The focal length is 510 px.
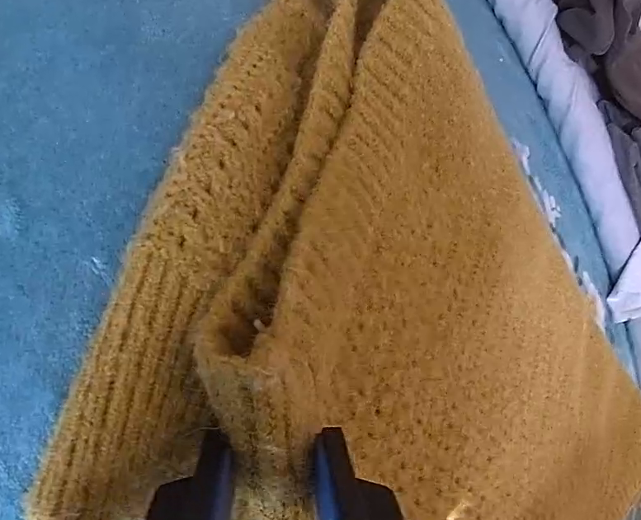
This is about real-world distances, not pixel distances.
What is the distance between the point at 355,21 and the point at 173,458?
15.8 cm

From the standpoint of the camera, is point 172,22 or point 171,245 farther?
point 172,22

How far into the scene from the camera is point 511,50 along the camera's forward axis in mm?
451

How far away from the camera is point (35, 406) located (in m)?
0.102

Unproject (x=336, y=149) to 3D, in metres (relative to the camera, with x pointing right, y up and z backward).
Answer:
(0.005, 0.034, -0.154)

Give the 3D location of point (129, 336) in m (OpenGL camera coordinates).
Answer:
(-0.047, -0.019, -0.118)

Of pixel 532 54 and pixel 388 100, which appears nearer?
pixel 388 100

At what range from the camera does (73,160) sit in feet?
0.408

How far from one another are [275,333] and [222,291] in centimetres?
1.8

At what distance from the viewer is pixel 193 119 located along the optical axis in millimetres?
154

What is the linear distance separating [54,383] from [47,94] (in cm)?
8.0

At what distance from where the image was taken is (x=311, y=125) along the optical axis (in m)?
0.154

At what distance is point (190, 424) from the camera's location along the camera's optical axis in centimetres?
11.9

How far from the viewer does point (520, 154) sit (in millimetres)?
389

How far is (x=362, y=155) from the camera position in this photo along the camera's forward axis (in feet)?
0.528

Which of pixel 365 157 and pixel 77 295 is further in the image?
pixel 365 157

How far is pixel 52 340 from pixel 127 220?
40 mm

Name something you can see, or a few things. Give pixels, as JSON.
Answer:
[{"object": "yellow sweater", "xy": [377, 238]}]
